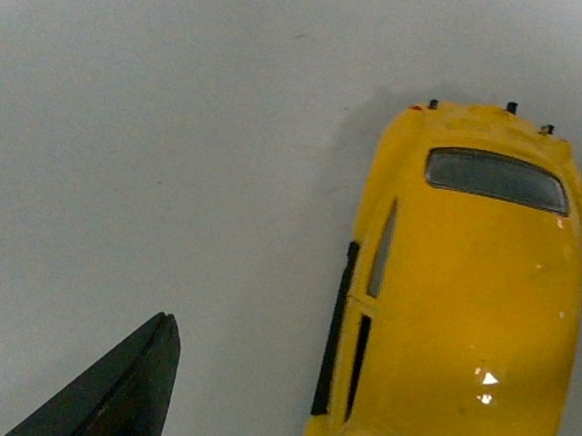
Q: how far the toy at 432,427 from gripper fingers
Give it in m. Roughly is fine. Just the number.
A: 0.02
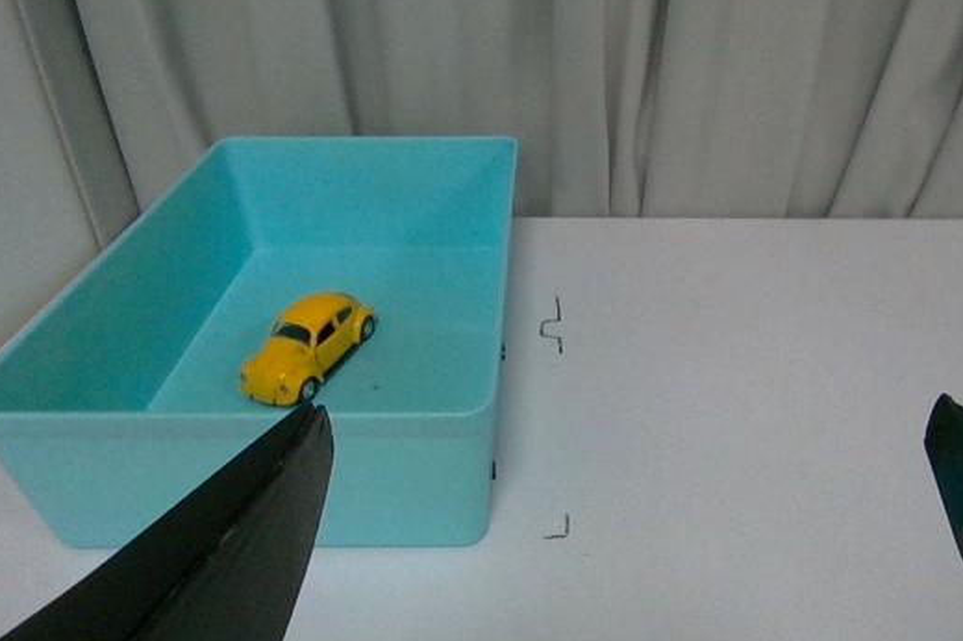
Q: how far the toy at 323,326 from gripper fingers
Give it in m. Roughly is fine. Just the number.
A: 0.39
